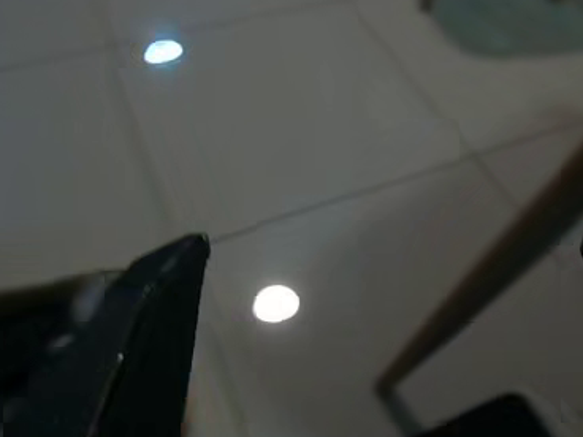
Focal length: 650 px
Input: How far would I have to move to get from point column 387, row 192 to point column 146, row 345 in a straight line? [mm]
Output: 1026 mm
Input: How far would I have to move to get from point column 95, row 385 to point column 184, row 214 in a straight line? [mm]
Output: 994 mm
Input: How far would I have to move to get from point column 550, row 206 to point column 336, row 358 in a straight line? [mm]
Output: 458 mm
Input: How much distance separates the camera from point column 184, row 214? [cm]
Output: 105.4 cm
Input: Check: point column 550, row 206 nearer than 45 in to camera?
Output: yes
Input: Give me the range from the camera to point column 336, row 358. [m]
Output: 0.899 m
